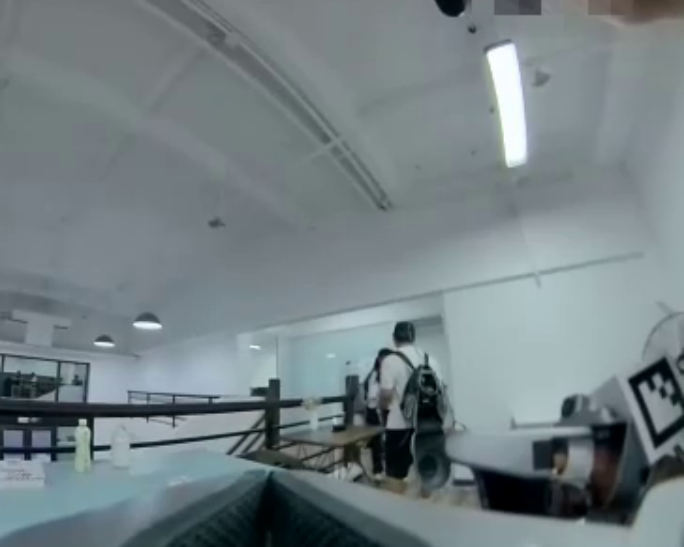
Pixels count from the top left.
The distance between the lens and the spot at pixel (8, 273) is 134 in.
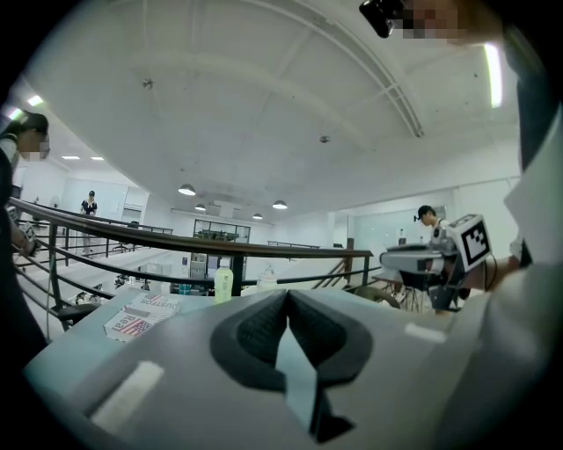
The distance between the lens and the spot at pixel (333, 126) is 99 in.
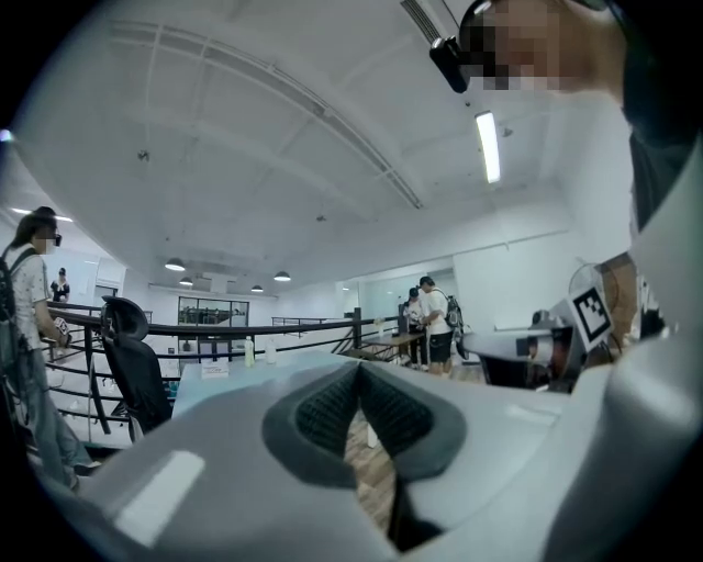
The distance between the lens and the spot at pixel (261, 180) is 107 in.
